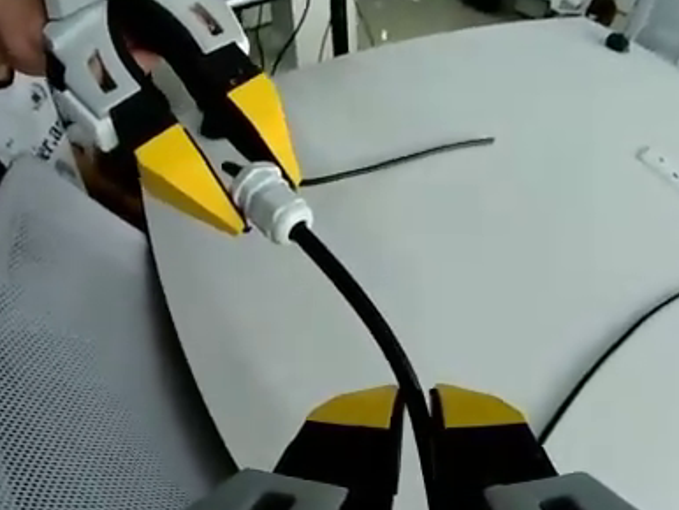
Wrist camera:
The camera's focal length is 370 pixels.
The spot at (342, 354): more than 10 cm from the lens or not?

yes

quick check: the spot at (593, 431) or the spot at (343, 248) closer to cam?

the spot at (593, 431)

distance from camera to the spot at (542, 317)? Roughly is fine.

27 cm

